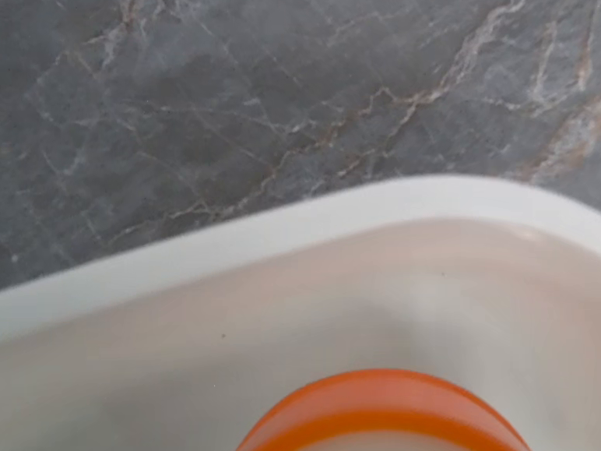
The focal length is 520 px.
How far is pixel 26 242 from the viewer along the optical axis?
0.457 ft

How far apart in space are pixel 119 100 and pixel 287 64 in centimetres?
4.3

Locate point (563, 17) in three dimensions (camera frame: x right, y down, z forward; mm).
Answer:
(74, -55, 139)

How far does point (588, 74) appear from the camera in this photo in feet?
0.45

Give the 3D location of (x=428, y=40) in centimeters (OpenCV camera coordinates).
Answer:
(3.6, -4.7, 14.1)

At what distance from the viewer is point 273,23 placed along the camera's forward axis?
144 mm

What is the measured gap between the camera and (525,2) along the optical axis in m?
0.14

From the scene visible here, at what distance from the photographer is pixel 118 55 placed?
0.14 metres

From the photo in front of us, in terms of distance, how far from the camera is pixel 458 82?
0.14 meters

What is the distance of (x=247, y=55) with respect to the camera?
143 millimetres

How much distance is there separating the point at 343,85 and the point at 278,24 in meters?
0.02

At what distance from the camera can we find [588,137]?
5.31 inches

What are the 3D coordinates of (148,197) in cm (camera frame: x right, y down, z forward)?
(-3.7, -0.6, 13.9)

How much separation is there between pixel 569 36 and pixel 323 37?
0.226ft

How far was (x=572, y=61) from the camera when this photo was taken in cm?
13.8
